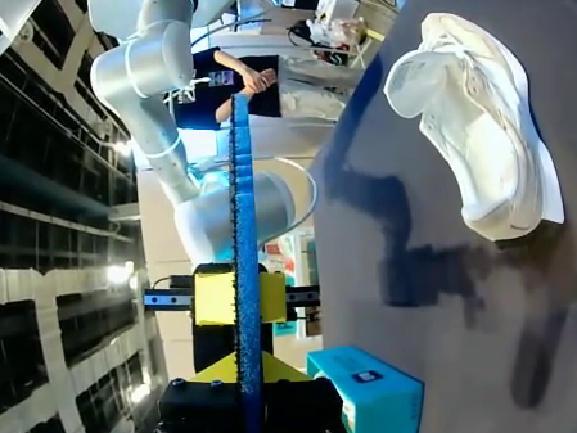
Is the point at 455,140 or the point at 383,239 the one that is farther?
the point at 383,239

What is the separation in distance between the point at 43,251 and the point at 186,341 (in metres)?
3.51

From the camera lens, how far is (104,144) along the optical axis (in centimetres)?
506.6

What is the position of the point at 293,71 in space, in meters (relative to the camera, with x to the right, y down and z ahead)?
(0.055, -0.858, 1.443)

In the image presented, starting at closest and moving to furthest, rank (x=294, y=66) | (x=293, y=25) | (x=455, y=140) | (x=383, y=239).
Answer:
(x=455, y=140), (x=383, y=239), (x=294, y=66), (x=293, y=25)

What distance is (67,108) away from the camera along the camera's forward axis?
3.57 meters

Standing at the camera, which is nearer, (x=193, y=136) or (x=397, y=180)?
(x=397, y=180)

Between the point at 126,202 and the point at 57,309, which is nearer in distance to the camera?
the point at 57,309

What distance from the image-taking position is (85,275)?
432.0 centimetres

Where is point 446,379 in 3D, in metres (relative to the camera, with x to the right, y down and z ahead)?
(0.261, 0.241, 0.318)

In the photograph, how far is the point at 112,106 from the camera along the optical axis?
39.7 cm

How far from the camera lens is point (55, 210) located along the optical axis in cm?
364.0

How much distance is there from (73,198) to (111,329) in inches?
120.68

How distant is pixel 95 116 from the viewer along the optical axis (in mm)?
4576

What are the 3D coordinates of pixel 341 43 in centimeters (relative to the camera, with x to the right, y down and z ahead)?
(50.4, -151.9, 199.7)

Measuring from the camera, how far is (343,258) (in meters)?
0.79

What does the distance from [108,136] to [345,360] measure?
6.70m

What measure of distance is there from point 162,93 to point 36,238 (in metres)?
4.85

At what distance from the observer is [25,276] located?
2742mm

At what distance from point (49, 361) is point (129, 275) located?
3197 mm

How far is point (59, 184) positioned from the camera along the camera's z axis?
3.71m

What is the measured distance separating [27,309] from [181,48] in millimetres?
4907

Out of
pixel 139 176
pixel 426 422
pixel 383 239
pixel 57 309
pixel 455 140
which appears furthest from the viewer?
pixel 57 309
